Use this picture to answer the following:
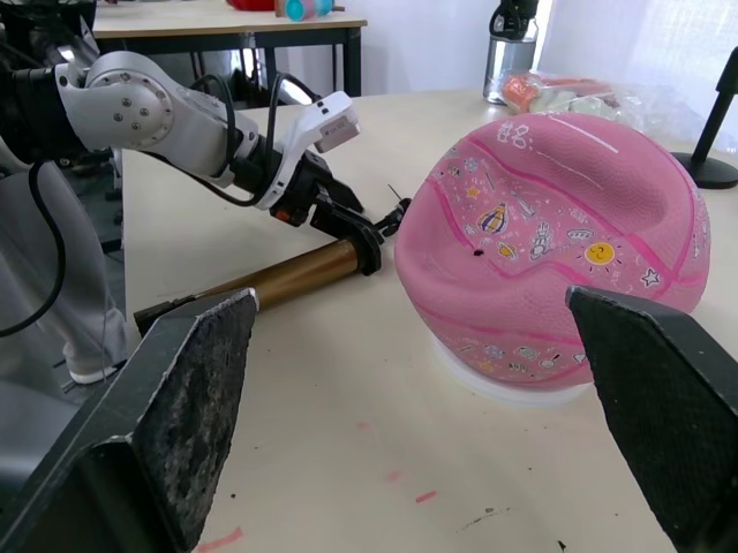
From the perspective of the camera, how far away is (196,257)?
40.7 cm

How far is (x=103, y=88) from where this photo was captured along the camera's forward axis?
29.0 centimetres

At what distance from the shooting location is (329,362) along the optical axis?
11.99 inches

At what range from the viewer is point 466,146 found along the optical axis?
0.290 meters

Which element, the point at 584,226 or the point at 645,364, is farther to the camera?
the point at 584,226

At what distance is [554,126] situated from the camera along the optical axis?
0.817ft

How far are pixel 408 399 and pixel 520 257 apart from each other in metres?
0.109

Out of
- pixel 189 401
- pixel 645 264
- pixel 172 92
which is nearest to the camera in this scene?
pixel 189 401

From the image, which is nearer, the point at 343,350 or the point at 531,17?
the point at 343,350

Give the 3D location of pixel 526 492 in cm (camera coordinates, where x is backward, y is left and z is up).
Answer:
(-23.1, -8.1, -11.4)

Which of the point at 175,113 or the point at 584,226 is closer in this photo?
the point at 584,226

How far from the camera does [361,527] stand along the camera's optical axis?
8.53 inches

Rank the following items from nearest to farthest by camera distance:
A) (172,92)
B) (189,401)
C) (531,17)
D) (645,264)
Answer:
(189,401) → (645,264) → (172,92) → (531,17)

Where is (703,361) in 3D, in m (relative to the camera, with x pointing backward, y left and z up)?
(-0.065, -0.049, -0.013)

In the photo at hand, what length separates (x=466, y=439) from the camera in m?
0.257

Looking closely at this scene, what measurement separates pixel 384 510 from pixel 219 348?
0.182 metres

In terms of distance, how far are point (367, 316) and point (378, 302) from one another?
0.060ft

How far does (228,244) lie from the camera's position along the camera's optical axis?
1.393ft

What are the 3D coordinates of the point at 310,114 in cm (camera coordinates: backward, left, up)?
(-36.2, 4.7, 12.6)

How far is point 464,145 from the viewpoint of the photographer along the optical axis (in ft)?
0.957

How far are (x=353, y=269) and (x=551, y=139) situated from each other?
185 mm

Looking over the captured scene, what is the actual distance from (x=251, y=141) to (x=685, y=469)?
0.347 m

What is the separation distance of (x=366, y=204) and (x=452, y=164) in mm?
197
